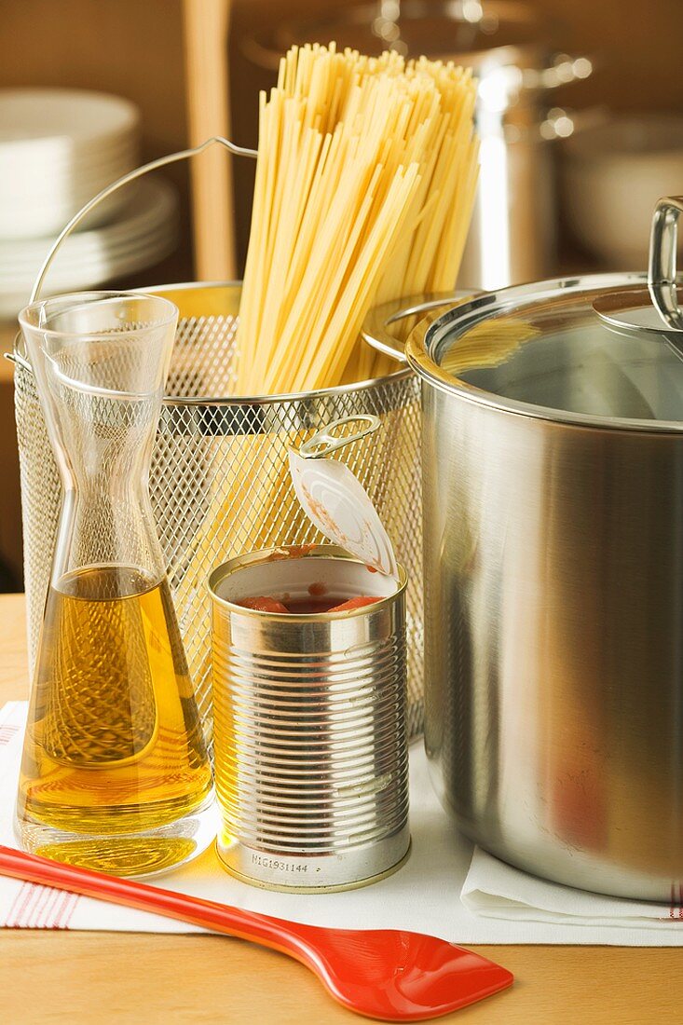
Find the real distance, not the image one, between the peeled-back can lid located at (343, 511) and the bundle of spaghetti located at (329, 266). [cm] Format: JSON Answer: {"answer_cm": 14.1}
What's the camera's distance to the peeled-back can lid located at (343, 511) in cm? Format: JSON Answer: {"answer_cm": 78.5}
Please compute the straight-line distance between the metal mesh basket located at (236, 475) and the open can of tomatoes located at (311, 699). [cm] Format: JSON Answer: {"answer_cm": 12.6}
Report the point-to-point distance between the glass oil carafe located at (111, 608) and pixel (262, 316). [cm] Format: JSON Answer: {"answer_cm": 17.8}
